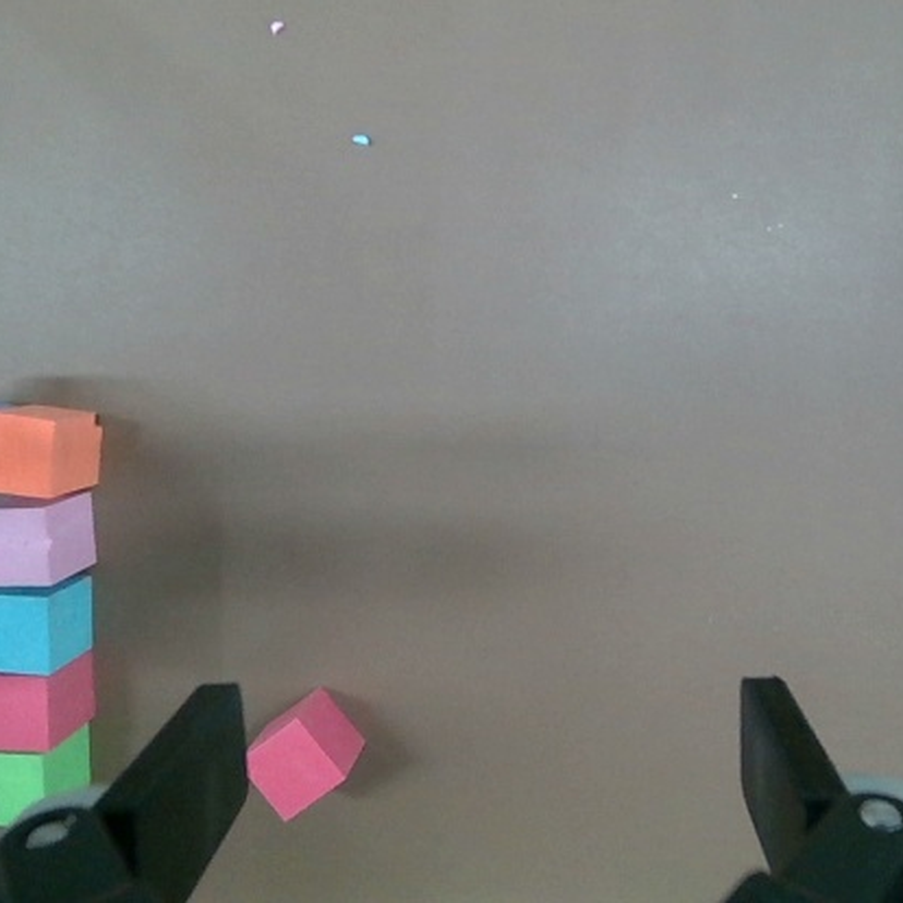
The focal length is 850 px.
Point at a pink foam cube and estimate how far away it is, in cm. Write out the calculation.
Position in the image: (25, 712)
Edges: (29, 675), (44, 750)
Apparent size = √((44 - 29)² + (750 - 675)²) = 76 px
Physical size ≈ 5.9 cm
Distance = focal length · physical size / apparent size = 850 · 5.9 / 76 = 66.0 cm
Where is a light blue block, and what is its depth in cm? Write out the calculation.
Position in the image: (29, 629)
Edges: (33, 590), (33, 672)
Apparent size = 672 - 590 = 82 px
Physical size ≈ 6.4 cm
Distance = focal length · physical size / apparent size = 850 · 6.4 / 82 = 66.3 cm
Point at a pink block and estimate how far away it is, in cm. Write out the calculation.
Position in the image: (299, 760)
Edges: (276, 721), (331, 789)
Apparent size = √((331 - 276)² + (789 - 721)²) = 87 px
Physical size ≈ 6.5 cm
Distance = focal length · physical size / apparent size = 850 · 6.5 / 87 = 63.5 cm
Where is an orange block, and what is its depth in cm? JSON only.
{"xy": [38, 450], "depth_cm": 61.4}
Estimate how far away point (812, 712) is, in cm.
66.1
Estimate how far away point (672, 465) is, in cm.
65.1
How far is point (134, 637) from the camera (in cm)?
69.1
